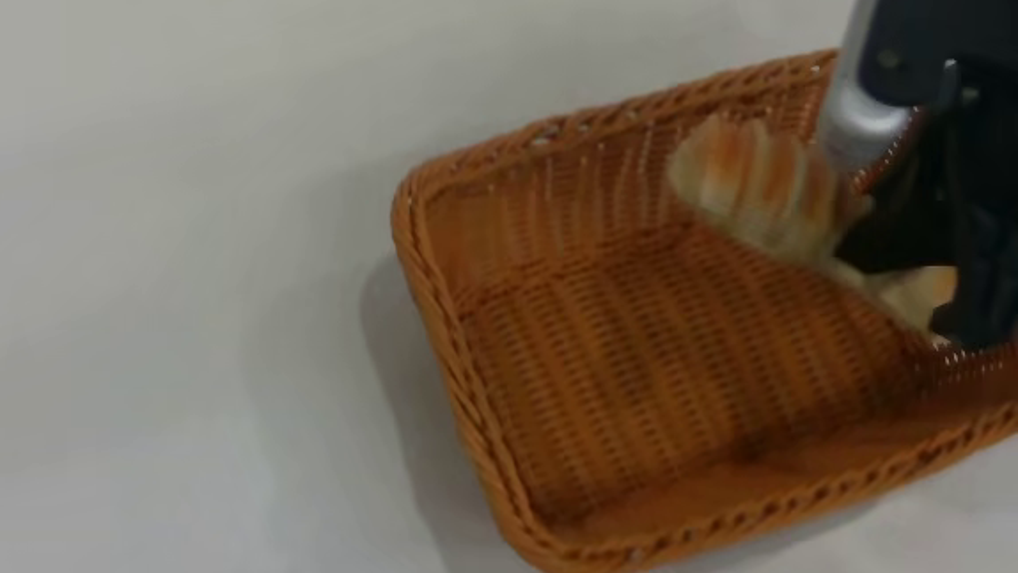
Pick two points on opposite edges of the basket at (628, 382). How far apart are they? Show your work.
Actual size ≈ 20.5 cm
Edges: (637, 98), (785, 525)
Size in pixels = √((785 - 637)² + (525 - 98)²) = 452 px
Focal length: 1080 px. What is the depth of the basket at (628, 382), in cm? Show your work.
Distance from the camera = focal length × actual size / size in pixels = 1080 × 20.5 / 452 = 49.0 cm
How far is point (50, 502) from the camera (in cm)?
45.7
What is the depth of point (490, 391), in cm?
51.7
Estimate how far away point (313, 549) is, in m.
0.468
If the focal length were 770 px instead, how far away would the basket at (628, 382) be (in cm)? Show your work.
Distance from the camera = focal length × actual size / size in pixels = 770 × 20.5 / 452 = 34.9 cm
